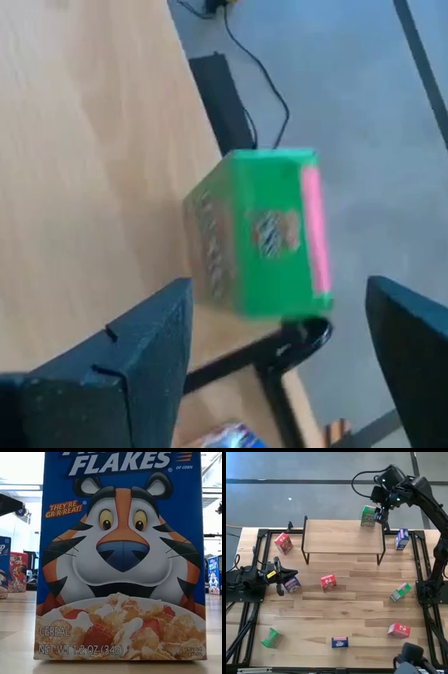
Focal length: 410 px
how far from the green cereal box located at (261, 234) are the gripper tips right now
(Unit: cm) 6.3 centimetres away.
